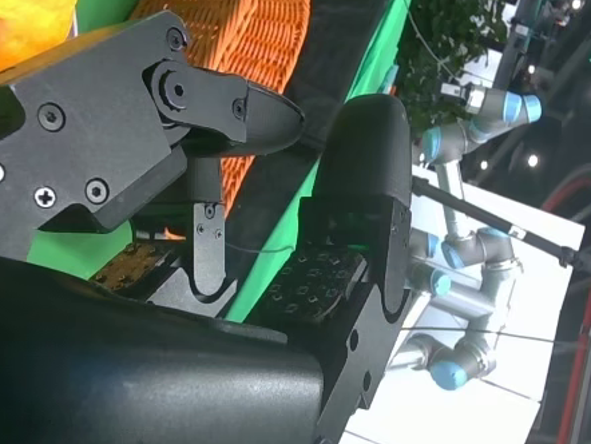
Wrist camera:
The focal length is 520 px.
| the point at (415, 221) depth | 2.3m |
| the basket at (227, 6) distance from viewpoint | 0.4m |
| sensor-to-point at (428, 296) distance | 1.6m |
